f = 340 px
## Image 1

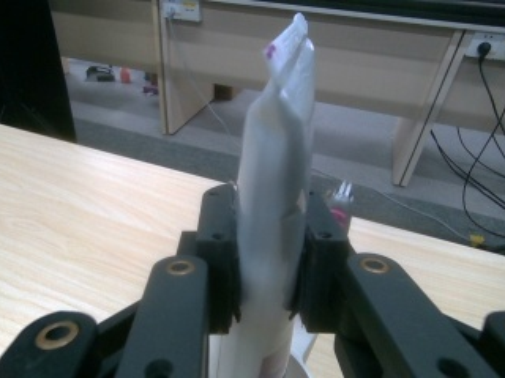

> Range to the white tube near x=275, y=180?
7.0 centimetres.
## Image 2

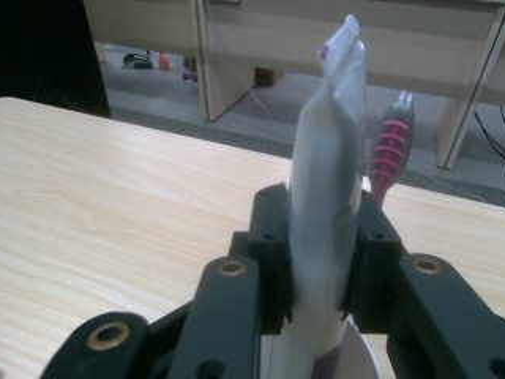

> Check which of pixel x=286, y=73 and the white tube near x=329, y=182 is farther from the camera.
Pixel x=286, y=73.
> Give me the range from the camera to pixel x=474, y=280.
27.0 centimetres.
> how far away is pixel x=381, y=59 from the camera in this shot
132.2 centimetres.
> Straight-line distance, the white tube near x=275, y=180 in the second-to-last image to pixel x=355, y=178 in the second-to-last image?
164.0 centimetres.
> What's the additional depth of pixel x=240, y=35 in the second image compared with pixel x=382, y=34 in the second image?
24.5 centimetres.
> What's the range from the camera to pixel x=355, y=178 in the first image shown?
163.9 centimetres.
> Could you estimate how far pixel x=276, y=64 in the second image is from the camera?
152.0 centimetres.
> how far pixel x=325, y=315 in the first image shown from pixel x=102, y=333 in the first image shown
5.0 centimetres.
